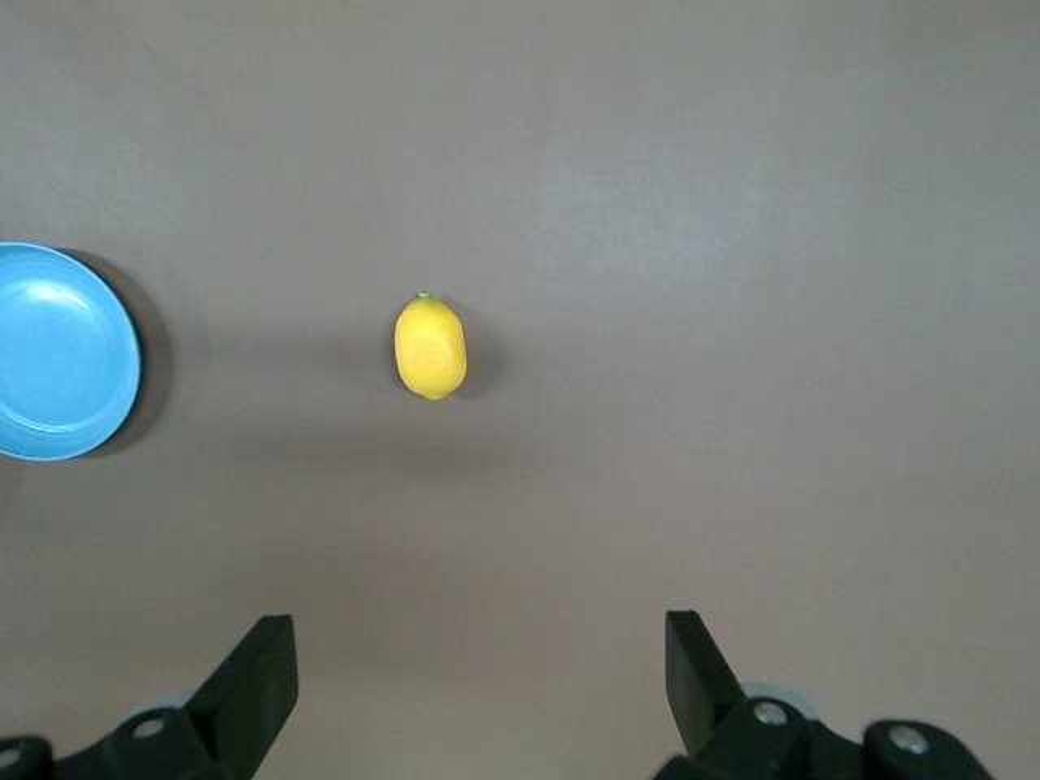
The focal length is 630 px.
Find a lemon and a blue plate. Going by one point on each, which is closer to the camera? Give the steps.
Lemon: pixel (428, 333), depth ≈ 52.9 cm
Blue plate: pixel (70, 353), depth ≈ 58.2 cm
Comparison: 52.9 < 58.2
Answer: lemon
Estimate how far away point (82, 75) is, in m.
0.544
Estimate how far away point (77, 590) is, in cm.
63.2
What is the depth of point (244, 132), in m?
0.548
